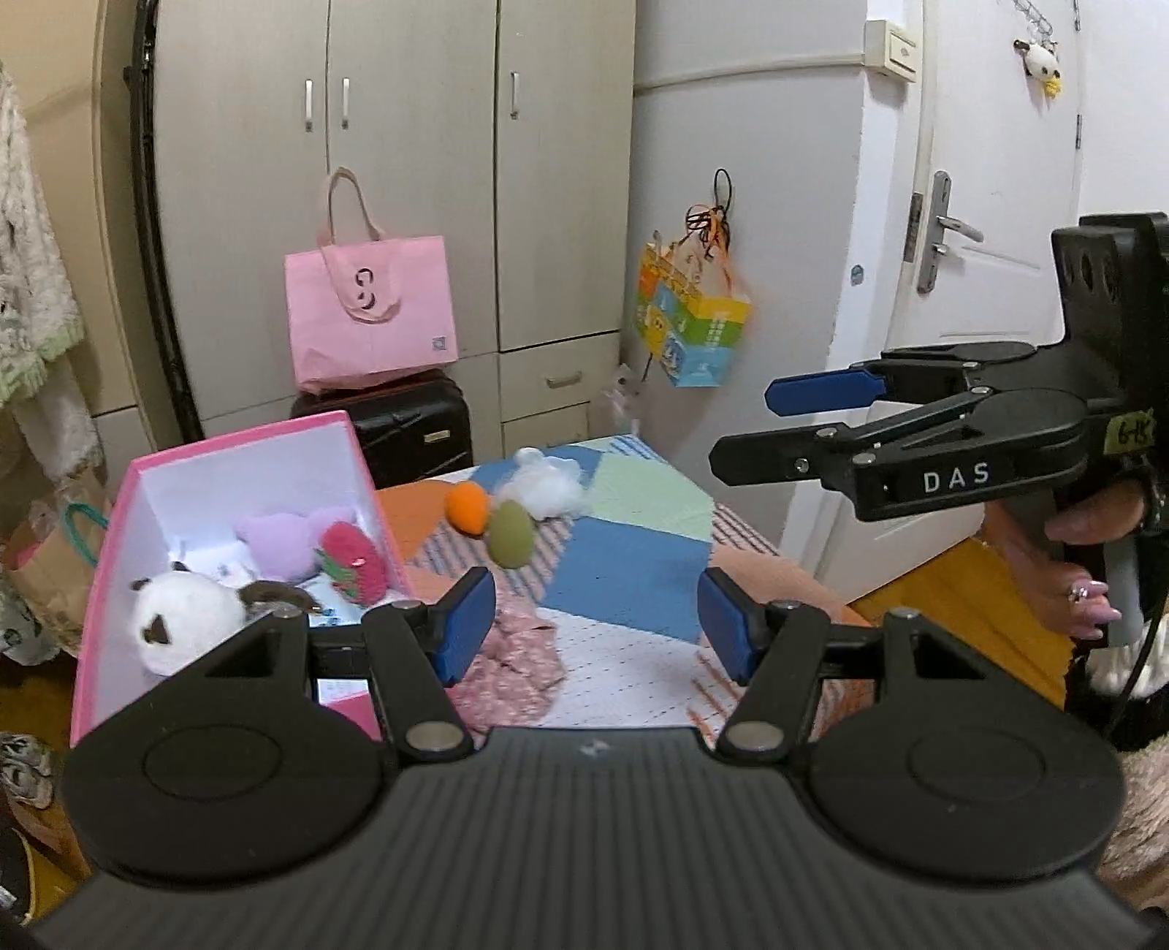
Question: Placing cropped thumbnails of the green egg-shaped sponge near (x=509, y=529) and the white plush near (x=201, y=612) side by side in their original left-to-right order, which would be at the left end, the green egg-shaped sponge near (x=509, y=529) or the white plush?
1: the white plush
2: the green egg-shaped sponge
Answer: 1

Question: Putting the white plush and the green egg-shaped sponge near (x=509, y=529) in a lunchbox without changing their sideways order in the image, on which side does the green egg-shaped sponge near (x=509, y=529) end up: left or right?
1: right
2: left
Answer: 1

